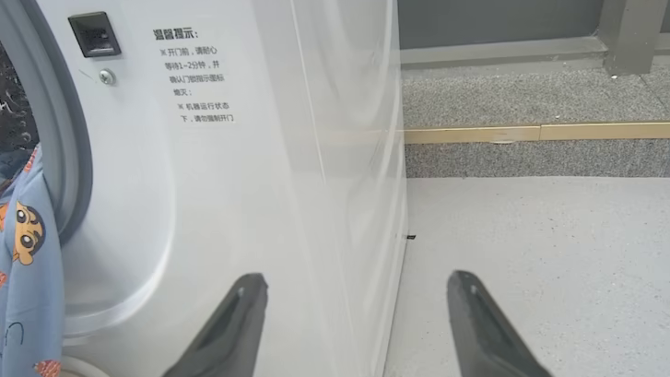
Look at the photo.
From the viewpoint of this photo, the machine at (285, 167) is 254 mm away.
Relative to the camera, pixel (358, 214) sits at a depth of 406 mm.
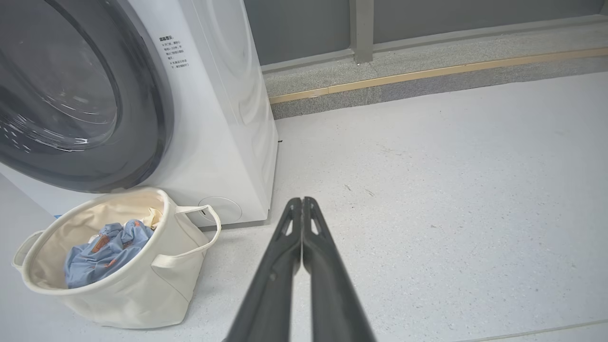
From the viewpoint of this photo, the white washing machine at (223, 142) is 477 mm away.
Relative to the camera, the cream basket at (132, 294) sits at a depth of 395 mm.
